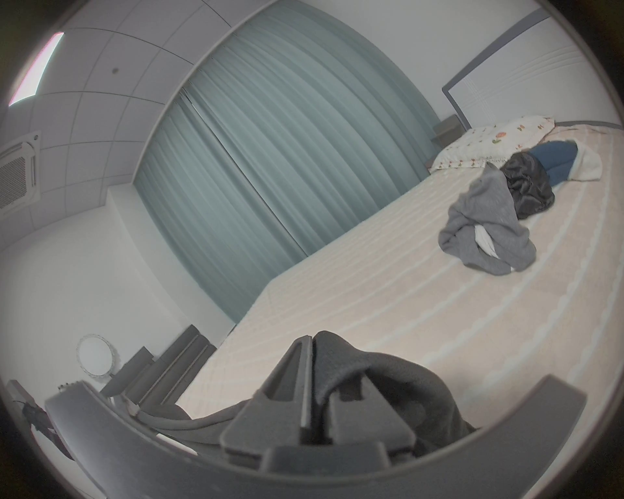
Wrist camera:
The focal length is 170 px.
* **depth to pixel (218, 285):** 2.027 meters
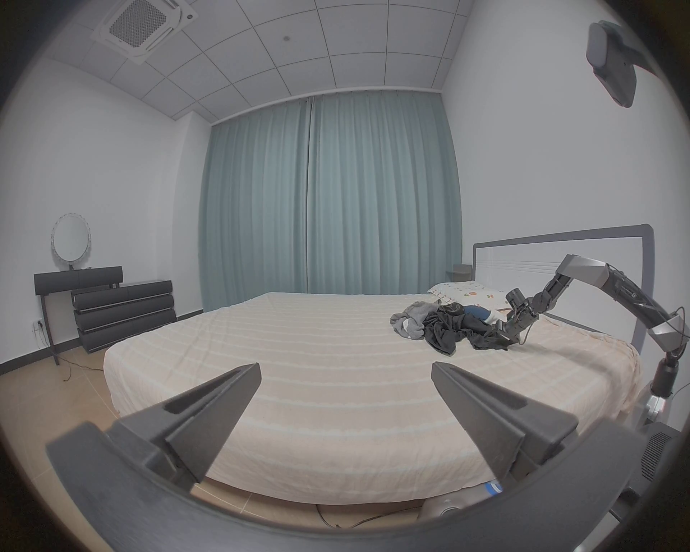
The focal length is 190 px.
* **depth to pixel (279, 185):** 1.967 meters
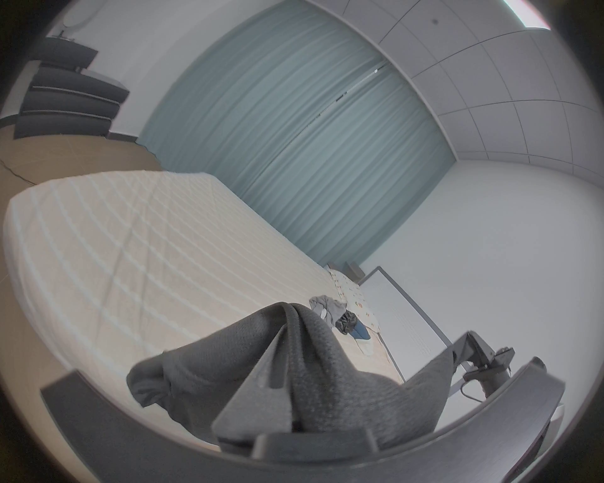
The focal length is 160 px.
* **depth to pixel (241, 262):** 0.693 meters
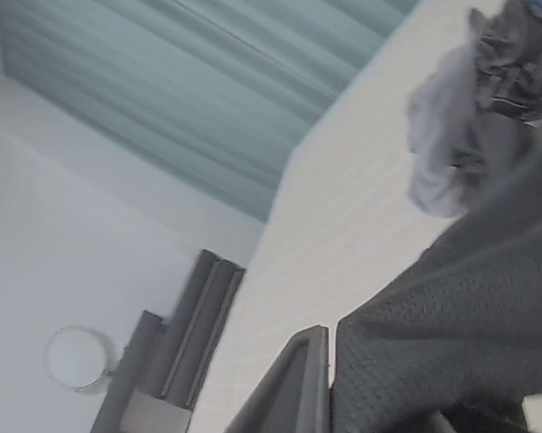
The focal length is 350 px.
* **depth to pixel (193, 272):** 2.900 meters
